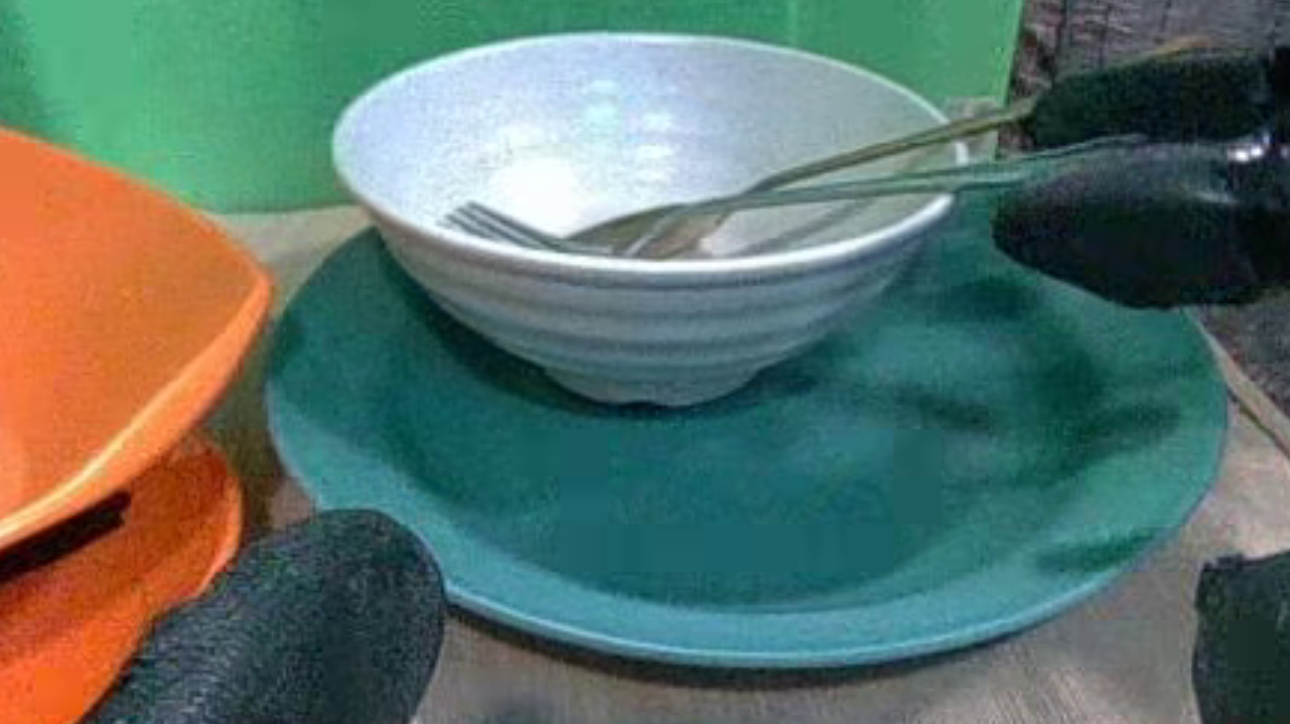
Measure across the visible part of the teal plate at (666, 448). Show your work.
Actual size ~ 19.4 cm
Opposite edges: (285, 456), (1224, 437)
Size in pixels = sqrt((1224 - 285)**2 + (456 - 437)**2) = 939 px
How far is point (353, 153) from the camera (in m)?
0.281
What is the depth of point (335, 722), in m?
0.079
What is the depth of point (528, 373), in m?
0.307
